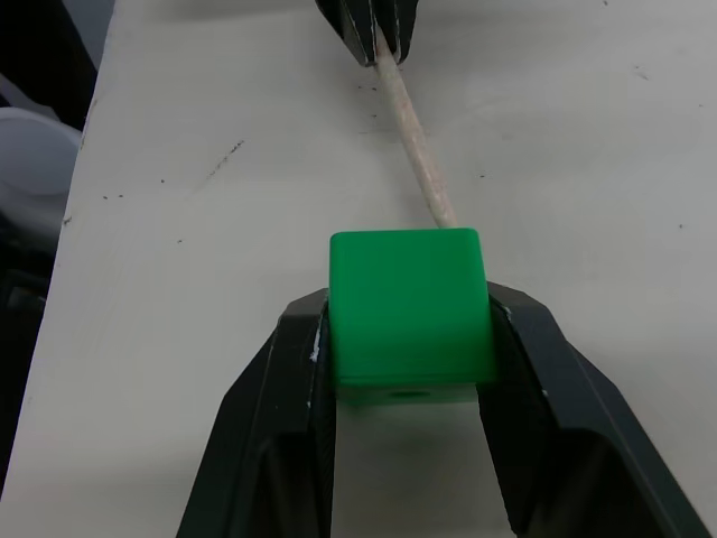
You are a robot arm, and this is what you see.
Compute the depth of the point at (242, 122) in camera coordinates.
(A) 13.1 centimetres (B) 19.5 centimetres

A

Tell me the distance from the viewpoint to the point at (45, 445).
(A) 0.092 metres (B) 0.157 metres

A

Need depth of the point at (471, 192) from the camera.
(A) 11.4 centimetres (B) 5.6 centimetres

A

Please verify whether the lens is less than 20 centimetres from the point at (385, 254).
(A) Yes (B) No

A

